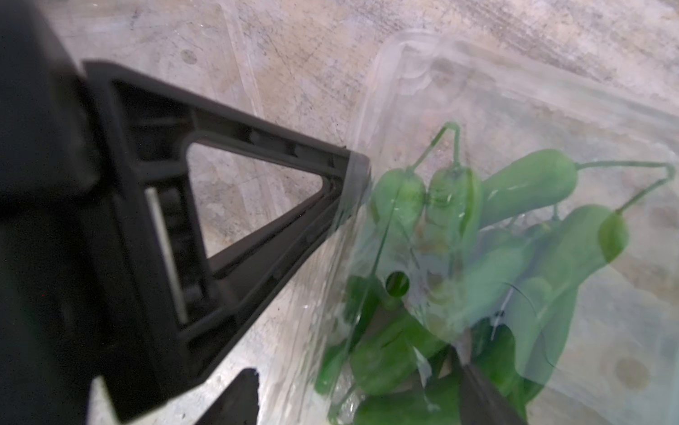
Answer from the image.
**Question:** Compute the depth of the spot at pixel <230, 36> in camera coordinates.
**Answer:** 18.6cm

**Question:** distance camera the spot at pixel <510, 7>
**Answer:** 17.9cm

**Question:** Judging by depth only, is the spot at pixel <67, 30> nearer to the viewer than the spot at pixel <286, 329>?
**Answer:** No

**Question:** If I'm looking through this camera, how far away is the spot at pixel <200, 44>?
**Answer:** 18.7cm

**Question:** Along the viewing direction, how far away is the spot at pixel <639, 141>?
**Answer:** 16.3cm

